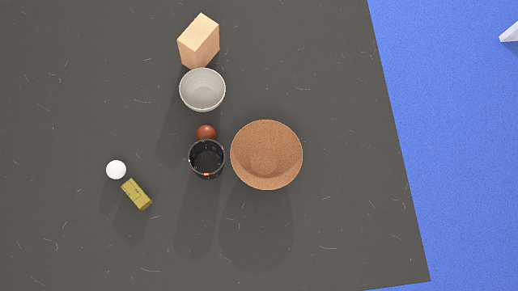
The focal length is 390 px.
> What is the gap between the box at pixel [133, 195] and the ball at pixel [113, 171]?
0.019 m
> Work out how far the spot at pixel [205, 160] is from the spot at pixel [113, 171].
0.191 m
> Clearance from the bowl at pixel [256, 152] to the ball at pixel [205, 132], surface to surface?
0.056 m
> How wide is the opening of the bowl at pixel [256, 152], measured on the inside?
0.149 m
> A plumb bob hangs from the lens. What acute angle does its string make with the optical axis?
17 deg
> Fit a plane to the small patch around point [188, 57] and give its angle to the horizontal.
90 deg
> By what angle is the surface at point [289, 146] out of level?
55 deg
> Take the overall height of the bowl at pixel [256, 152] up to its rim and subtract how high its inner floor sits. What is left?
0.064 m
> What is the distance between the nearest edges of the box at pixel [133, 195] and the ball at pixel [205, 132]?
0.158 m
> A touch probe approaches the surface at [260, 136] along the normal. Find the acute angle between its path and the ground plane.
38 deg
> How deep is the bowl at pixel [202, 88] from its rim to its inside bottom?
0.044 m
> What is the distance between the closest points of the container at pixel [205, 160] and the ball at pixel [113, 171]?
0.136 m
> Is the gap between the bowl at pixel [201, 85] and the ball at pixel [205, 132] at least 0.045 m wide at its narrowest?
No
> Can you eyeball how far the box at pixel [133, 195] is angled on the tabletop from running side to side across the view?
47 deg
